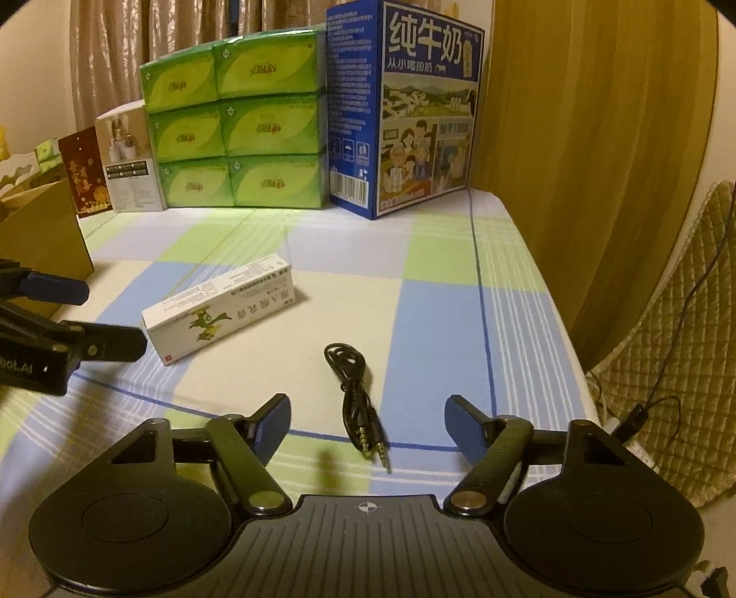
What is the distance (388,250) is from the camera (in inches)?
14.56

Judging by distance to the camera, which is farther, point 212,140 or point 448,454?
point 212,140

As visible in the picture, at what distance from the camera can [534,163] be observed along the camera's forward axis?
487 mm

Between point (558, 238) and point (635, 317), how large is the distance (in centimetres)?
34.7

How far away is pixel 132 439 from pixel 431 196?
49.3cm

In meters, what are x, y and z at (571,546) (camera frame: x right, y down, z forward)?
(0.033, 0.038, 0.039)

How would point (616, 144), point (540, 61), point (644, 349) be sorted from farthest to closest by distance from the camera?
point (644, 349) > point (616, 144) > point (540, 61)

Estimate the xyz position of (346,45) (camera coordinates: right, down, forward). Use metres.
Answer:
(-0.024, -0.316, 0.305)

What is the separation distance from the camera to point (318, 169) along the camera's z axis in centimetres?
41.1

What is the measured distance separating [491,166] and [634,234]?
0.360 metres

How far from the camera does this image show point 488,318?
0.287 m

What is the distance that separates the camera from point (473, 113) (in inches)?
17.74

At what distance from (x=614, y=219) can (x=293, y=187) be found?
594 mm

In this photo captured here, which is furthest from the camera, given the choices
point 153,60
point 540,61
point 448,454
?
point 540,61

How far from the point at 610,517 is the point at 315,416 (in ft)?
0.617

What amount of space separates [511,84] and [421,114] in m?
0.188

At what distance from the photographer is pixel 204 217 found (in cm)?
44.0

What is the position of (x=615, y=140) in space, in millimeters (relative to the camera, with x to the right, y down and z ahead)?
(441, -313, 427)

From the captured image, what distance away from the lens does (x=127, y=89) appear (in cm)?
103.4

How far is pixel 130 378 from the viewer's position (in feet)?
0.736

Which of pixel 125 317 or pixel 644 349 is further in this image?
pixel 644 349

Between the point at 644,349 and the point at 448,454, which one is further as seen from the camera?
the point at 644,349

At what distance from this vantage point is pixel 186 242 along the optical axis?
0.387m
